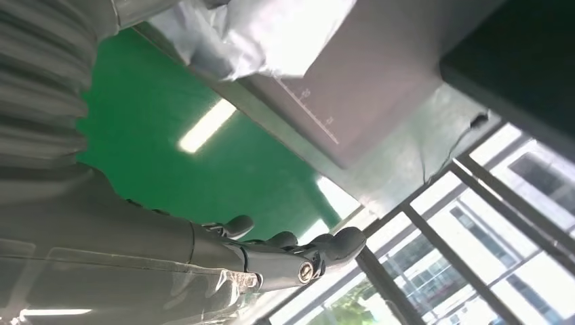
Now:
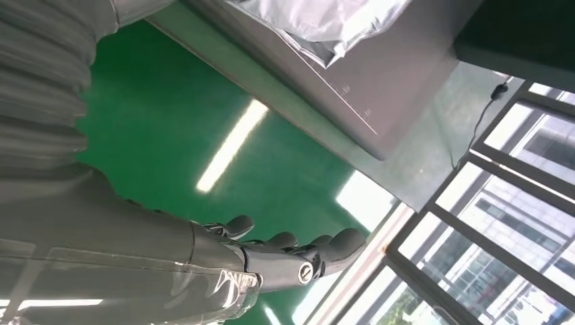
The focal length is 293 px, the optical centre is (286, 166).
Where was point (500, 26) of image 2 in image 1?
[490, 56]
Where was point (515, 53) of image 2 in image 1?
[497, 90]
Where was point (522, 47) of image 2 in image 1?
[505, 86]
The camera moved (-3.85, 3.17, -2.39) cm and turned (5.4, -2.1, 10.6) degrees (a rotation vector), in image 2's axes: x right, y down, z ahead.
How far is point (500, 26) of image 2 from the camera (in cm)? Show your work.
Match in image 1: (490, 56)
Lens distortion: small
With the camera's turn undone = (490, 56) rotated by (-5.4, 2.1, -10.6) degrees = (477, 48)
Shift in x = 477 − 500 = -23 px
Pixels from centre = 477 − 286 = 191 px
Depth = (focal length × move right − pixels from centre × move ahead) / shift = (293 × (-3.85) − 191 × (-2.39)) / (-23) = (-1128.05 − (-456.49)) / (-23) = -671.56 / (-23) = 29.2 cm
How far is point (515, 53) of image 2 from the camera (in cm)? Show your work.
Match in image 1: (497, 90)
Lens distortion: small
With the camera's turn undone = (497, 90) rotated by (-5.4, 2.1, -10.6) degrees = (493, 79)
Shift in y = 79 − 53 = 26 px
Pixels from centre = 79 − 166 = -87 px
Depth = (focal length × move down − pixels from centre × move ahead) / shift = (293 × 3.17 − (-87) × (-2.39)) / 26 = (928.81 − 207.93) / 26 = 720.88 / 26 = 27.7 cm
